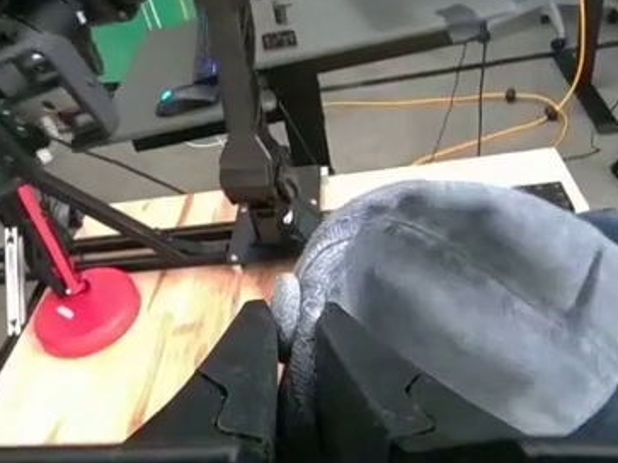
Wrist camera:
Q1. Estimate the distance that separates the surface at (400, 4) and the surface at (457, 128). I need it in m.
A1. Roughly 1.65 m.

Q2. Estimate the distance that separates the surface at (317, 126) and the surface at (470, 70). I need it in m.
A2. Roughly 2.26 m.

Q3. Estimate the distance that separates the surface at (593, 22) and the surface at (354, 99). I need it in m.
A3. Roughly 1.14 m.

Q4. distance from camera to the surface at (400, 4)? I need it in m.
A4. Roughly 1.09 m.

